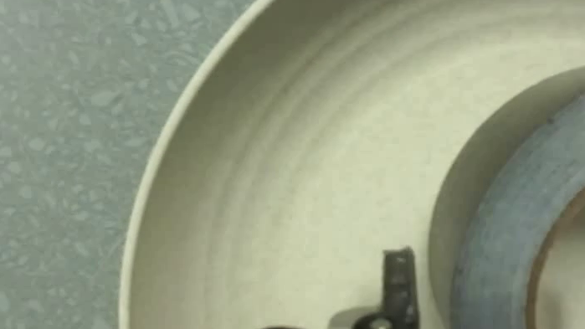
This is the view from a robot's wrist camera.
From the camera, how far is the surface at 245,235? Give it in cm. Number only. 19.4
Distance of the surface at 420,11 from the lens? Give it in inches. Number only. 6.9
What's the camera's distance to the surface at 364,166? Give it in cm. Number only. 18.9
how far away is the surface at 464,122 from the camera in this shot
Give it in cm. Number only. 18.3
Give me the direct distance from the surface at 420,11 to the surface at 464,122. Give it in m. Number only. 0.035
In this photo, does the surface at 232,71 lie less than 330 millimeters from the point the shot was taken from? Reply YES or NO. YES
